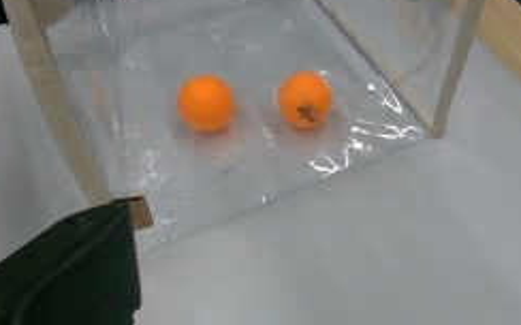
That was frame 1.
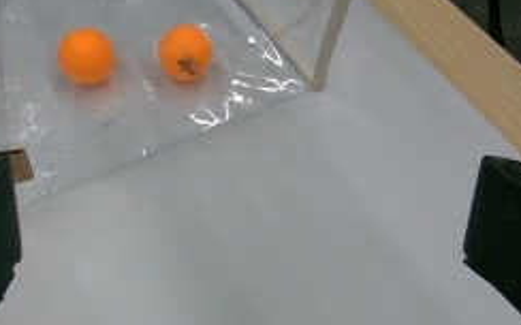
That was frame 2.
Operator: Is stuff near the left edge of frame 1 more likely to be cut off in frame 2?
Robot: yes
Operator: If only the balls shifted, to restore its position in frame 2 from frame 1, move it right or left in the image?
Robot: left
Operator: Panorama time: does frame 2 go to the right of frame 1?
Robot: yes
